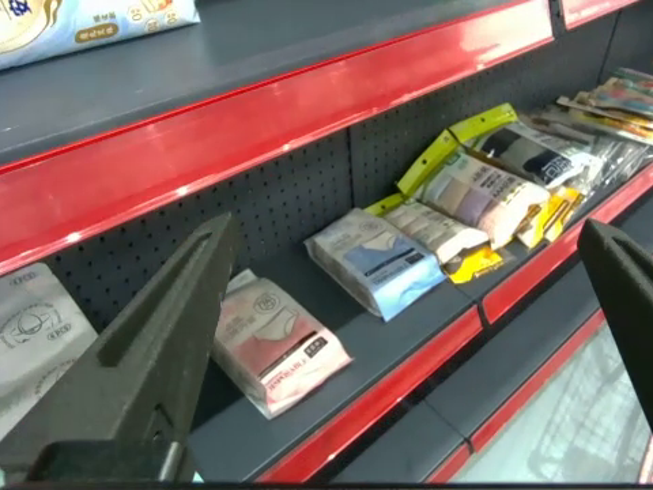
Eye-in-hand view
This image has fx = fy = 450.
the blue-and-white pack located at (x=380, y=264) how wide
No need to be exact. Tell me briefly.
Just about 13 cm.
